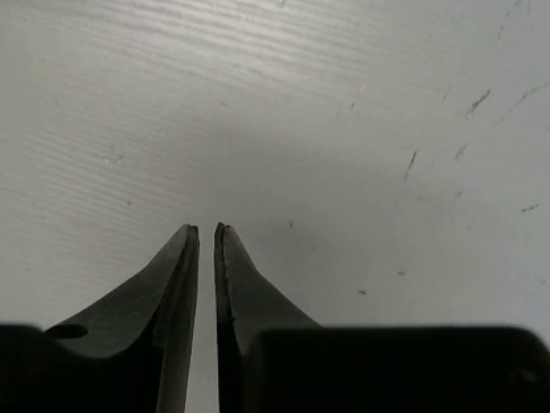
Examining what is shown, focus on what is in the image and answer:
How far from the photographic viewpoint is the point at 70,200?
0.828ft

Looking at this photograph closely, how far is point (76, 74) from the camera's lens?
23.8 centimetres

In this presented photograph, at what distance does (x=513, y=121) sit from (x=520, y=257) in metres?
0.07

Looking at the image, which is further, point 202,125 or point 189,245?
point 202,125

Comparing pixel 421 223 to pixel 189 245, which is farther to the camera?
pixel 421 223

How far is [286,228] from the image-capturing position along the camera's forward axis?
26.3 centimetres

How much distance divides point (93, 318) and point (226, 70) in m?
0.18

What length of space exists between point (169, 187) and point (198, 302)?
0.06 meters

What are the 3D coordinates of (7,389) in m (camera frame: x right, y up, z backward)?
(-0.018, -0.012, -0.034)

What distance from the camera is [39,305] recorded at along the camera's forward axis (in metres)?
0.26

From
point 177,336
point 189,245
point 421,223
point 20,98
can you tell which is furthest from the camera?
point 421,223

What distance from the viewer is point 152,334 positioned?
7.7cm

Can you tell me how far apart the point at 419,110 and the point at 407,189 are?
39mm

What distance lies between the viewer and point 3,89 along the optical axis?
0.24m

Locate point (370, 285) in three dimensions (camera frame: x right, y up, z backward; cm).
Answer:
(4.8, -4.0, -27.3)

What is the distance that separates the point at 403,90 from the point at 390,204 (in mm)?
56

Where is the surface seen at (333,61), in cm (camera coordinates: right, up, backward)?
(2.8, 6.9, -24.5)

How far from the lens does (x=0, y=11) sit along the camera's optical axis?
0.23 m

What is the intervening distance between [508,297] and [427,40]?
0.14 meters

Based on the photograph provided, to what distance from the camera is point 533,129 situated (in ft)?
0.85

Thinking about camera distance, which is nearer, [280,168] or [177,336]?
[177,336]

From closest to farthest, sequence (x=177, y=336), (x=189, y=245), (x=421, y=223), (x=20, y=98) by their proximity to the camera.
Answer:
(x=177, y=336) → (x=189, y=245) → (x=20, y=98) → (x=421, y=223)

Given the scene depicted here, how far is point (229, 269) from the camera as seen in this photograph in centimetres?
10.9
